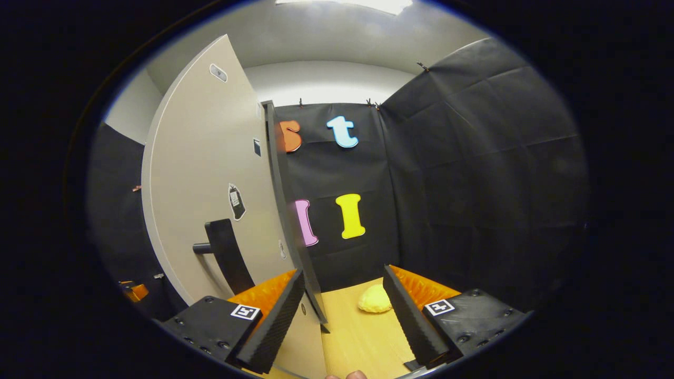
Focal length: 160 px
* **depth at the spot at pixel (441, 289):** 7.7 centimeters
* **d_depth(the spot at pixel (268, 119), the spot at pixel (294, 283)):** 21.8 centimeters
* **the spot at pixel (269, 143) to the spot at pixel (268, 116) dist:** 9.7 centimeters
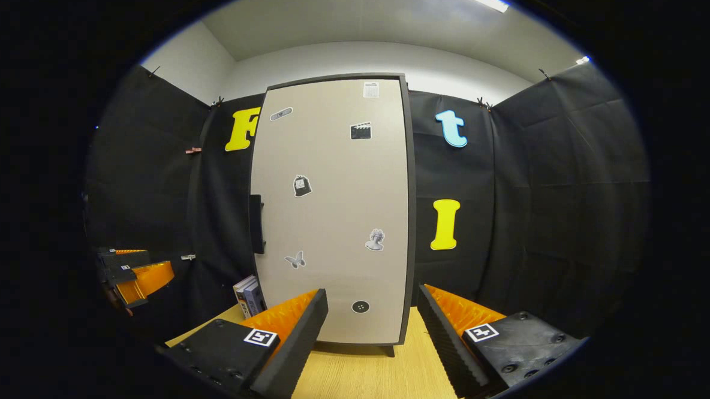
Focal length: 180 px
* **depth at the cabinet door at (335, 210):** 26.7 centimeters
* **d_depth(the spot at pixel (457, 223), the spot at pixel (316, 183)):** 46.5 centimeters
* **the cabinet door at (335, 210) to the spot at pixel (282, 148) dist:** 15.3 centimeters
